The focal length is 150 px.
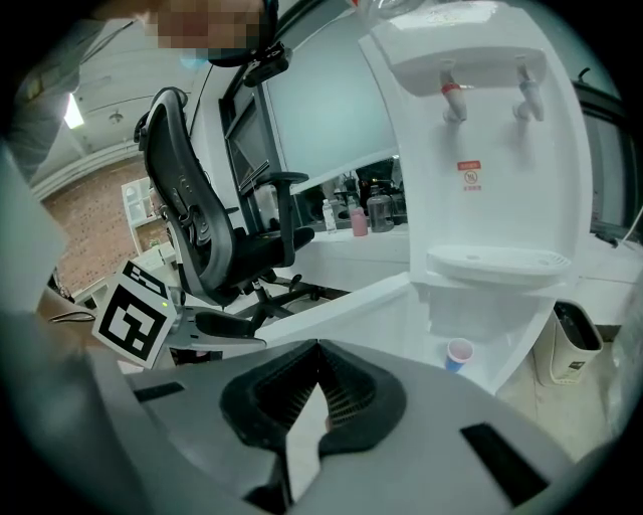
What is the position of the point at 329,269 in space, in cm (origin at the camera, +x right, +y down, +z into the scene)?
(4.0, 3.3, 83.1)

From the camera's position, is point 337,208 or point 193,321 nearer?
point 193,321

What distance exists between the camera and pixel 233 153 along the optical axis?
62.30 inches

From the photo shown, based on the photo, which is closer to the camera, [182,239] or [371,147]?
[182,239]

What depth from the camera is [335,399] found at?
0.266 feet

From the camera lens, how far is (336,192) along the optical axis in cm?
109.0

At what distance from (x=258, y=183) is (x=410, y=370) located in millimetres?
559

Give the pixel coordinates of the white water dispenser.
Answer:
(491, 151)

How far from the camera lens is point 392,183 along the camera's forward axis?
837 mm

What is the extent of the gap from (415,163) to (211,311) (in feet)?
1.172

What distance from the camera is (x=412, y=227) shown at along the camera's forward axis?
205 millimetres

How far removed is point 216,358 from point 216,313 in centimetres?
7.9

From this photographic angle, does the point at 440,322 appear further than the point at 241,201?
No

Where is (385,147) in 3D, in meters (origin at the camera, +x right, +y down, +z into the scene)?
(0.350, -0.638, 0.679)

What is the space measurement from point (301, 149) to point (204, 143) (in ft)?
5.112

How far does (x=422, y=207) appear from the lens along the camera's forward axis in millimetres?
184

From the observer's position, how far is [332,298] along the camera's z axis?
3.008 ft

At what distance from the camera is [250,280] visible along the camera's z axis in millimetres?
473
